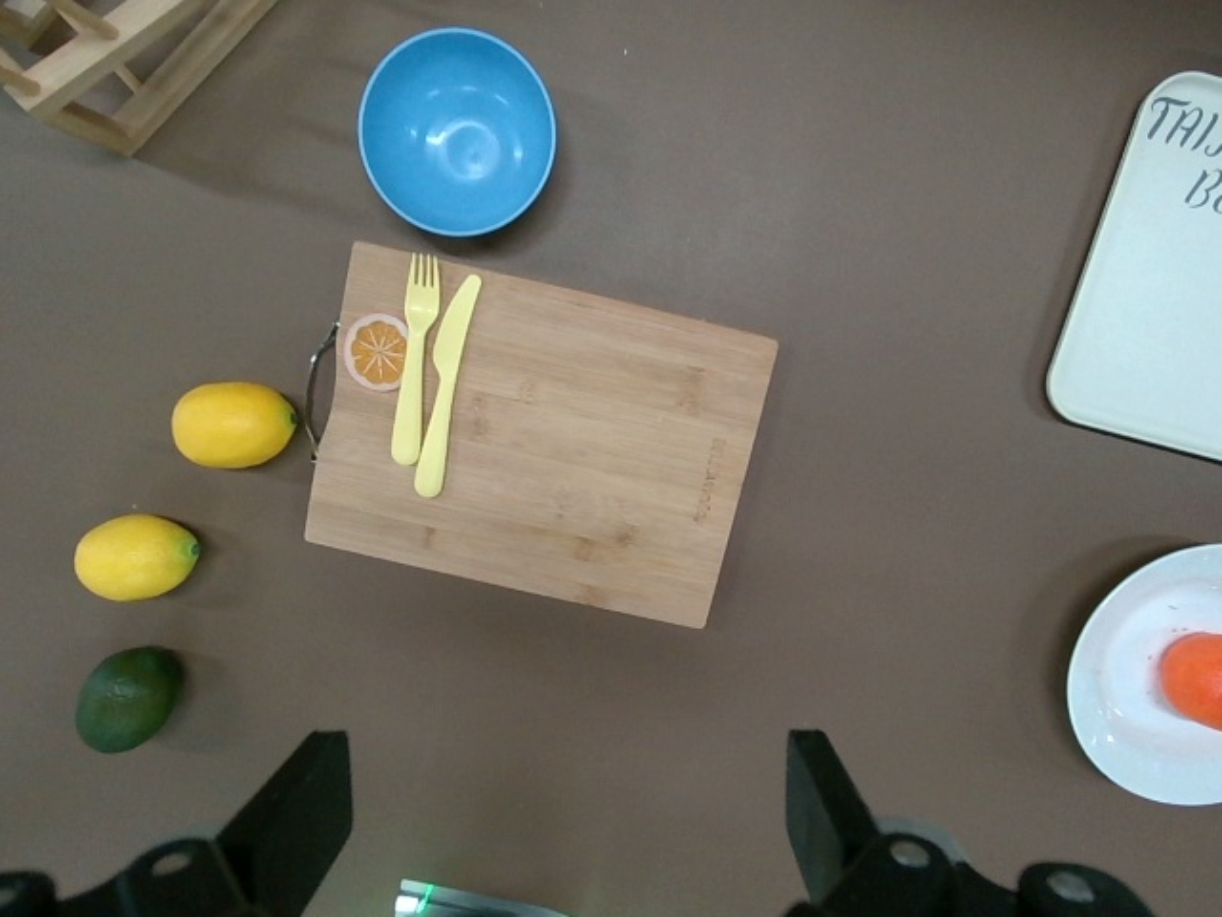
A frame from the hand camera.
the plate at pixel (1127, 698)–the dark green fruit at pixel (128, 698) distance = 80.4 centimeters
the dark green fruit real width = 6.5 centimeters
